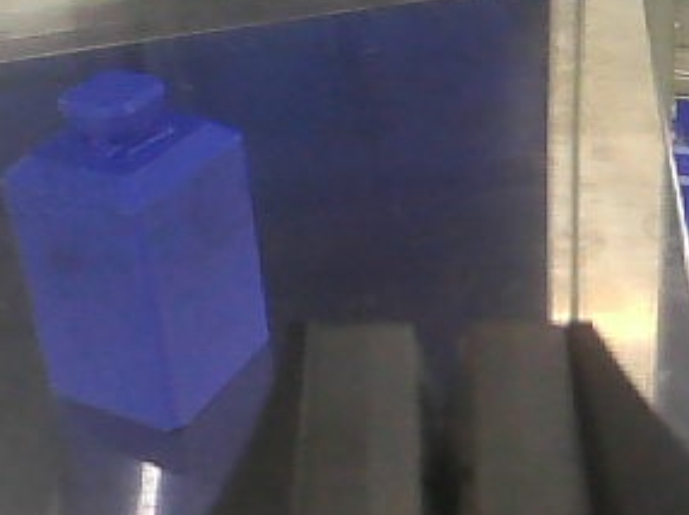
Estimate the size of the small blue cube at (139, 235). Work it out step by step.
Physical size ≈ 9.2 cm
Opposite edges: (100, 76), (185, 422)
Size in the image = √((185 − 100)² + (422 − 76)²) = 356 px
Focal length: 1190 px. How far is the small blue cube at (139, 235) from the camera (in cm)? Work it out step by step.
Distance = focal length × physical size ÷ size in the image = 1190 × 9.2 ÷ 356 = 30.8 cm
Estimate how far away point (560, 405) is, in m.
0.10
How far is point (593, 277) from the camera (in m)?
0.36
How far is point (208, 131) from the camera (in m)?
0.32
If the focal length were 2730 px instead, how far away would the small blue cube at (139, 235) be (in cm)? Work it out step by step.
Distance = focal length × physical size ÷ size in the image = 2730 × 9.2 ÷ 356 = 70.6 cm
